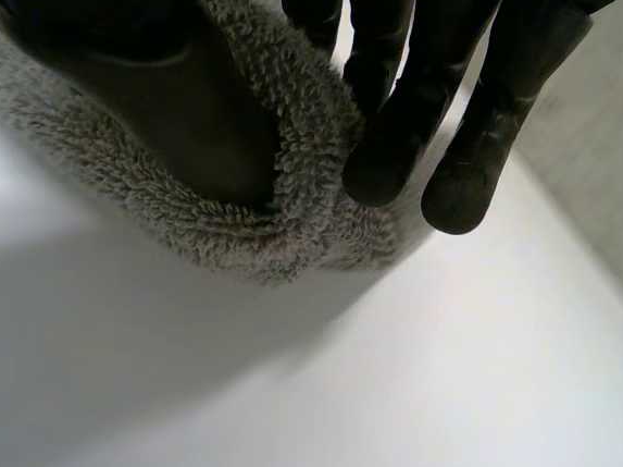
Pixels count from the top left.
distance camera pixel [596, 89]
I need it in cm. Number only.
52.1
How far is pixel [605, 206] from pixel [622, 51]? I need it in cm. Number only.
18.6
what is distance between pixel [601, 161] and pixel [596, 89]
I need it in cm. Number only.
8.9
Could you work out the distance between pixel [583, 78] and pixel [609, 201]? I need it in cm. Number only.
15.9
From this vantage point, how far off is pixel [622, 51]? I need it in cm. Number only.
49.7
